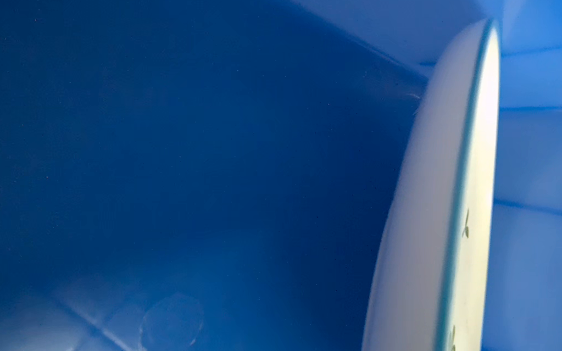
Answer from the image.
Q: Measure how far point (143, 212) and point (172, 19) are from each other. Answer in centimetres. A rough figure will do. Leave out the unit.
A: 5
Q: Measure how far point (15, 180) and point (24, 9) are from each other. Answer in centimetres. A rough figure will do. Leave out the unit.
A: 4
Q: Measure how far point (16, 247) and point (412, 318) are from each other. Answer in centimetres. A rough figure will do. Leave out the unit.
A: 10
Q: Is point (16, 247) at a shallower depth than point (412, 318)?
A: no
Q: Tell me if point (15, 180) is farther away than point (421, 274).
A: yes
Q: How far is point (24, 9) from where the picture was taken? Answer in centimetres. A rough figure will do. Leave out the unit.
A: 11
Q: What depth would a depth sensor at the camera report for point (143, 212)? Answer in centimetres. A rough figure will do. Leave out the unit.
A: 12
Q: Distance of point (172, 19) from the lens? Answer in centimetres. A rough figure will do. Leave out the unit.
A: 12
